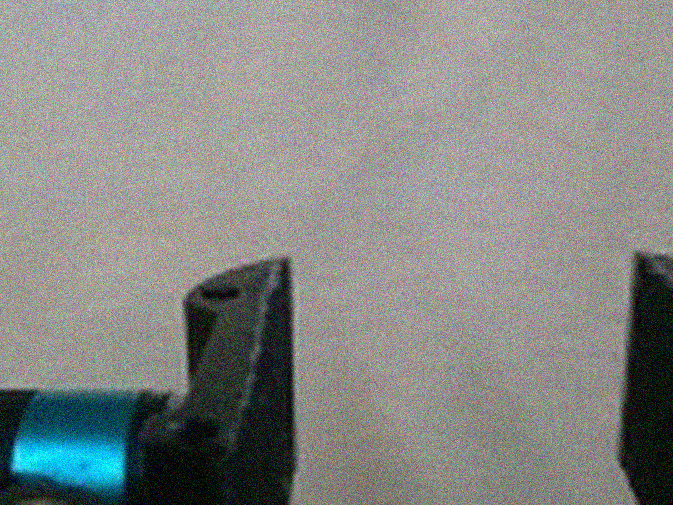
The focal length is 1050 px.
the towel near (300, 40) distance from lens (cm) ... 18
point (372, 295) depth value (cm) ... 15
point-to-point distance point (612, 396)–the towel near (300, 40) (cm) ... 8
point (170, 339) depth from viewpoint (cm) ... 14
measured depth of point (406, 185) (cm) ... 16
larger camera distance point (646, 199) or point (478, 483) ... point (646, 199)
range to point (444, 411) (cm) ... 14
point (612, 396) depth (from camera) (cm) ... 14
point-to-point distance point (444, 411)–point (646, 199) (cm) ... 5
